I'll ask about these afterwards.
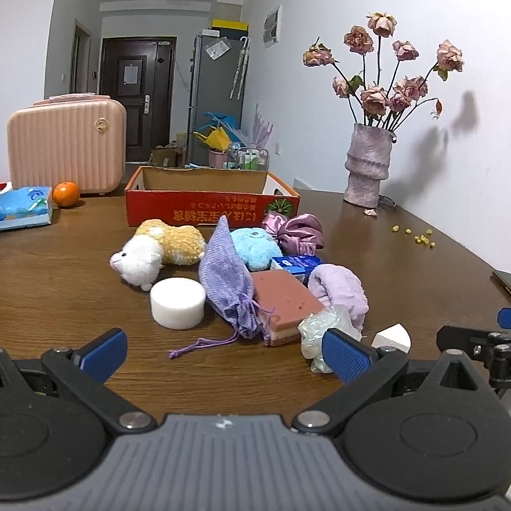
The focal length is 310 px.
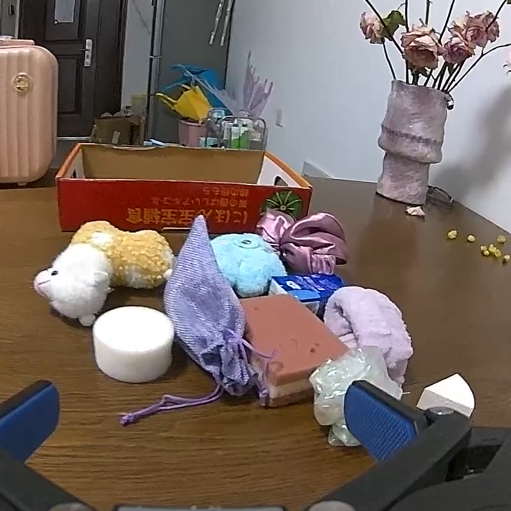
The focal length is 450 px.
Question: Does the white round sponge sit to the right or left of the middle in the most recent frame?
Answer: Left.

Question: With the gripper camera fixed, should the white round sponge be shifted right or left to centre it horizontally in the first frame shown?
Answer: Right.

